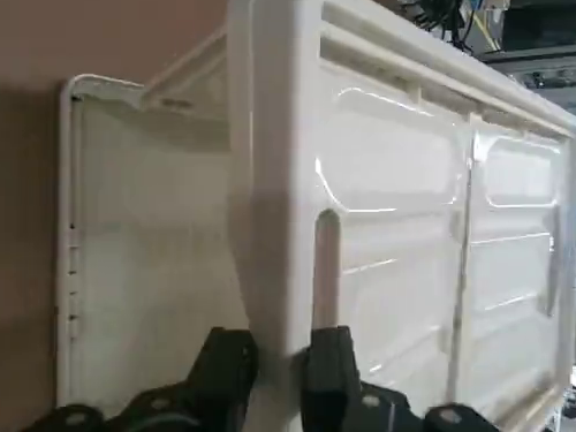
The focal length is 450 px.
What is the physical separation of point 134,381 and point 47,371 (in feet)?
0.201

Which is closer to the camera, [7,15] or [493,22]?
[7,15]

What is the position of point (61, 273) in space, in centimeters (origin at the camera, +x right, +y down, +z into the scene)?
(-15.4, 3.9, 31.0)

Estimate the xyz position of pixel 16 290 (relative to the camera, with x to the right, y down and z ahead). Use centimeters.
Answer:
(-17.2, 4.8, 29.1)

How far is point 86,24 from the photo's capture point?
1.030 feet

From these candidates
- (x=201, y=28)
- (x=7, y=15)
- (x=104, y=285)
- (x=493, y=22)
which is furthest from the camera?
(x=493, y=22)

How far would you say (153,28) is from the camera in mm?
358

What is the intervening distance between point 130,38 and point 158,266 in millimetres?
177

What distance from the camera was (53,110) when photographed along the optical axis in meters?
0.301

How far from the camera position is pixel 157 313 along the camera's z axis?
35.5 cm

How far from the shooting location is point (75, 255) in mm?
314

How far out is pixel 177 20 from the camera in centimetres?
37.7

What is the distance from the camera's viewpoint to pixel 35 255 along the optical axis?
0.981 feet

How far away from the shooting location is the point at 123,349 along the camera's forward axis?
0.340 m

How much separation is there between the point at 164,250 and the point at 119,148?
0.085 metres

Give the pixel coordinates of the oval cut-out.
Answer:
(327, 262)

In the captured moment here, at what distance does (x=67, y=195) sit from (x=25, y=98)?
6.6 cm

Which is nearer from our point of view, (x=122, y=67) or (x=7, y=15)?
(x=7, y=15)
